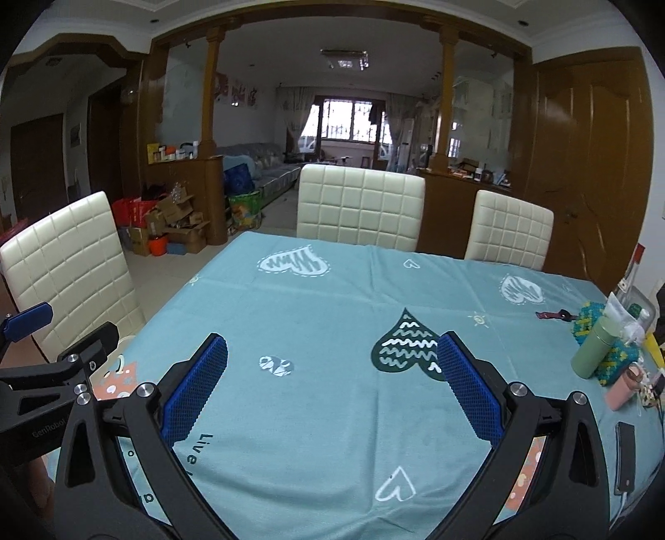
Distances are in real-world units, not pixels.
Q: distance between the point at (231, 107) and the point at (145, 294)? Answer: around 3.36 m
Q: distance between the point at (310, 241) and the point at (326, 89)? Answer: around 5.30 m
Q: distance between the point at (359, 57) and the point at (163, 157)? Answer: around 3.00 m
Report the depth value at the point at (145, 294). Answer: around 1.56 m
